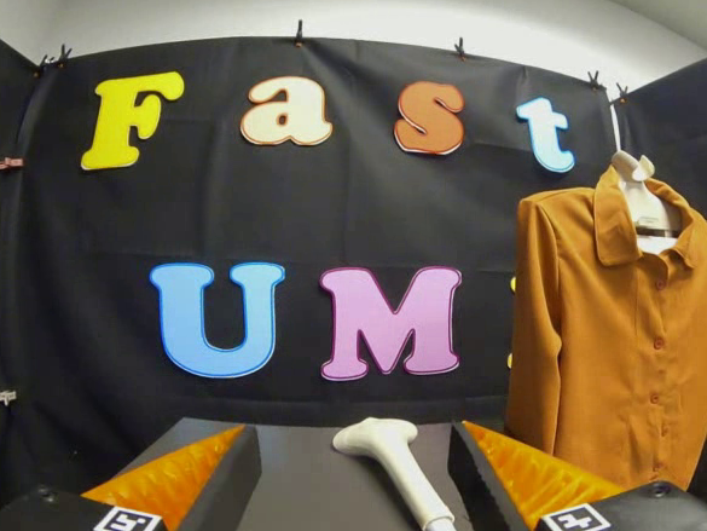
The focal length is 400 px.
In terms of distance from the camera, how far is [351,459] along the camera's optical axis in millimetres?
470

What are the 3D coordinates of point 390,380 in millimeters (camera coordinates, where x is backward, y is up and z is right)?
(-944, -328, 93)

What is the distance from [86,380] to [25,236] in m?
0.486

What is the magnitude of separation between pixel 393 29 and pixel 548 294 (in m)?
1.109

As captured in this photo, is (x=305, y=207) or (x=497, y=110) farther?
(x=497, y=110)

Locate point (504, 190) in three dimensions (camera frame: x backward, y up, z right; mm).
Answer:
(-1036, 242, 423)

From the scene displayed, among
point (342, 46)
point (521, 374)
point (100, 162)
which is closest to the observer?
point (521, 374)

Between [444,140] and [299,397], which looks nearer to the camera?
[299,397]

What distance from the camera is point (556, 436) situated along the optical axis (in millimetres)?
418

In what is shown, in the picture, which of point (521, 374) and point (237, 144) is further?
point (237, 144)

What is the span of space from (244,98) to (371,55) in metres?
0.404

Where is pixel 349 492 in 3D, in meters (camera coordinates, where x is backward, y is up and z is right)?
(-0.387, -0.301, -0.005)

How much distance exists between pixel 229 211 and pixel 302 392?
54.0cm

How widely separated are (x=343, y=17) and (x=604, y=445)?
142.3 cm

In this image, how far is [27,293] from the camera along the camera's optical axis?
0.813 m

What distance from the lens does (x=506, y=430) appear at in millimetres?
525

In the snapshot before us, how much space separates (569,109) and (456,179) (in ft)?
1.936

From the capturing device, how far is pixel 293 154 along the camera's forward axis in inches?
37.88

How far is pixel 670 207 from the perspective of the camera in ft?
1.595

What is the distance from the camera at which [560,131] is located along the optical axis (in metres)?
1.094

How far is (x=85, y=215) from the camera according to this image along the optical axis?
2.821ft

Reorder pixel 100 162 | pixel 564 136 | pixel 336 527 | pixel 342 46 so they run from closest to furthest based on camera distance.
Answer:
pixel 336 527 → pixel 100 162 → pixel 342 46 → pixel 564 136

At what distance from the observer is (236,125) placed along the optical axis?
3.084ft
